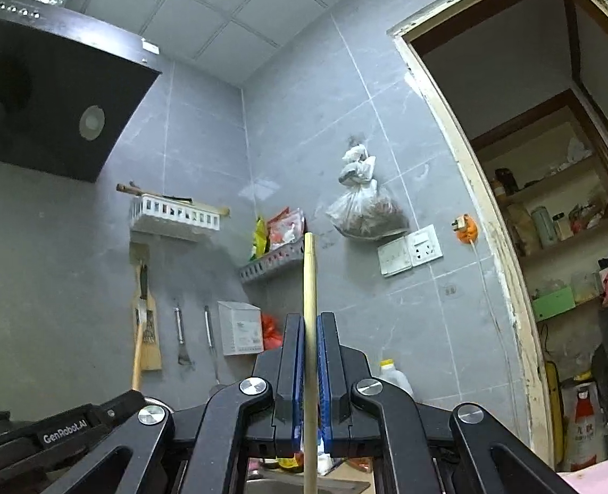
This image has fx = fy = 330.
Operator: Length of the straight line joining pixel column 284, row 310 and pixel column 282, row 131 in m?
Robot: 0.68 m
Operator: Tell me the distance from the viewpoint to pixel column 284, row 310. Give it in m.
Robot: 1.08 m
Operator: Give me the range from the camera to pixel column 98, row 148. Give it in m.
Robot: 0.68 m
